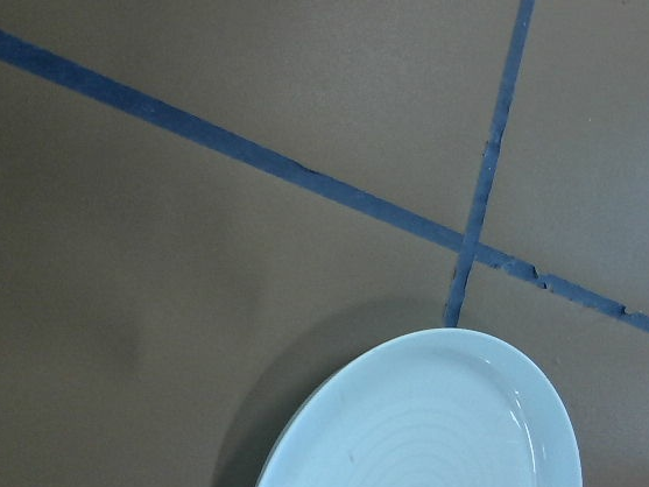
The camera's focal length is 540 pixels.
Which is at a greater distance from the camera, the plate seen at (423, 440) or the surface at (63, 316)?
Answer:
The plate seen at (423, 440) is more distant.
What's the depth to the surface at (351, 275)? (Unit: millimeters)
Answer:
I'd estimate 248 millimeters.
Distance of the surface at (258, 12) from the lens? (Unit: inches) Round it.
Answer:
9 inches or so.
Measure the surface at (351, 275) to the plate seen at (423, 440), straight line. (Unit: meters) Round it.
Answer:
The distance is about 0.09 meters.
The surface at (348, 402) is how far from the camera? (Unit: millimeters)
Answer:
I'd say 240 millimeters.
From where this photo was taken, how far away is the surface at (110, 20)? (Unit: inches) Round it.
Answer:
Close to 8 inches.
